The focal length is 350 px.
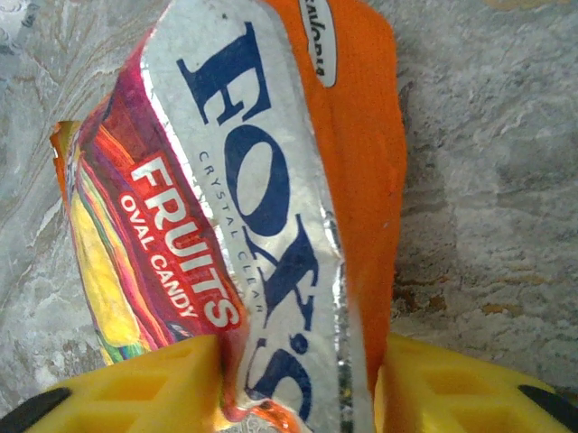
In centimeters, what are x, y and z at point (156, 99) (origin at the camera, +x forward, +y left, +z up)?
(7.3, 2.8, 2.5)

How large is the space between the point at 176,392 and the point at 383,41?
0.082 m

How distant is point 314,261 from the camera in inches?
2.42

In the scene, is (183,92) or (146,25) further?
(146,25)

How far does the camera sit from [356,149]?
6.5 cm

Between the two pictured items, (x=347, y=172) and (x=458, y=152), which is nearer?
(x=347, y=172)

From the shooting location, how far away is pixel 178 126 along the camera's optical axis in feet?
0.238

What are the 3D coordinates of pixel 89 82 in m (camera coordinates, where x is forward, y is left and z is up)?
(0.182, 0.105, 0.070)

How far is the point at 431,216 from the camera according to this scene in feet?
0.290

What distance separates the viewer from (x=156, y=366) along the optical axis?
0.238ft

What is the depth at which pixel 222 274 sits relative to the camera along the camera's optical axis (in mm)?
78

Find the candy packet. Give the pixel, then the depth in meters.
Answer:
(263, 207), 0.066 meters

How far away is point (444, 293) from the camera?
0.288 feet

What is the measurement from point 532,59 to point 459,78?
0.047 ft

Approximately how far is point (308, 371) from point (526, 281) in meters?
0.053

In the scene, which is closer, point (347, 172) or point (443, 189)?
point (347, 172)

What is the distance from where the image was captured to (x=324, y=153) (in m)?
0.060
